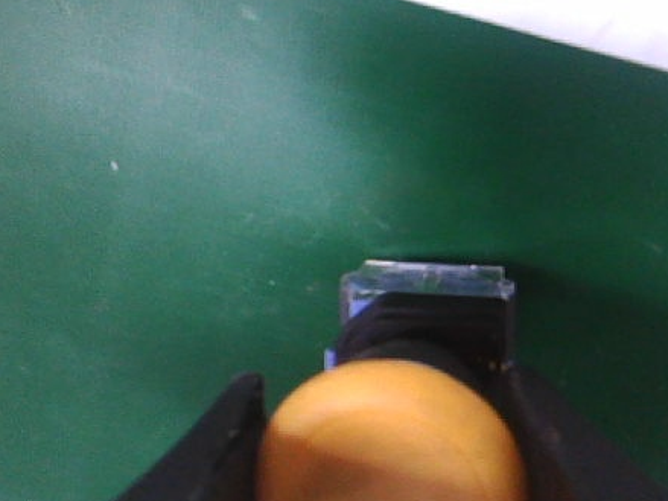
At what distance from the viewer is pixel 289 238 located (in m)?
0.18

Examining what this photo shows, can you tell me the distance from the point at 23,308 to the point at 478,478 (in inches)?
5.32

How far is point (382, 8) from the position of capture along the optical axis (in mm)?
163

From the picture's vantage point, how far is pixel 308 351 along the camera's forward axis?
18.5 centimetres

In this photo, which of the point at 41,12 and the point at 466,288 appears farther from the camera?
the point at 41,12

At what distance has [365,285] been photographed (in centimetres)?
13.9

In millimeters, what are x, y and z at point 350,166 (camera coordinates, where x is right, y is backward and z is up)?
(4, -173, 19)

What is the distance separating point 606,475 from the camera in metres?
0.08

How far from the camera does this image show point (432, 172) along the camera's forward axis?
172 mm

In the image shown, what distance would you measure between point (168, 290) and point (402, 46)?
0.262ft

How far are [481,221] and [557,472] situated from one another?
9.5 centimetres

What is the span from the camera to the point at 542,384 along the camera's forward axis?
108mm

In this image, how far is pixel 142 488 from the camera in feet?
0.28

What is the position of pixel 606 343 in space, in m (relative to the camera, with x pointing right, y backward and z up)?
(0.066, -0.179, -0.022)

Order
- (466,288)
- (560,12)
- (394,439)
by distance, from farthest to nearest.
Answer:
(560,12) > (466,288) > (394,439)

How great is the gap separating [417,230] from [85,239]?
0.257 feet

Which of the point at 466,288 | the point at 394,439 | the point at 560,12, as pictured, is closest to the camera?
the point at 394,439

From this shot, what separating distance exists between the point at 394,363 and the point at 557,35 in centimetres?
16.6

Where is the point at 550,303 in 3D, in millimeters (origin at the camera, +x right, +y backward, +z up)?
(52, -178, -13)

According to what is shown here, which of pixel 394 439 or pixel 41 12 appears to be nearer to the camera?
pixel 394 439

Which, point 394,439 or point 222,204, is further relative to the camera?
point 222,204

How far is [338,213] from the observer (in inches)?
6.92

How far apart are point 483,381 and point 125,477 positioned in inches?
4.55
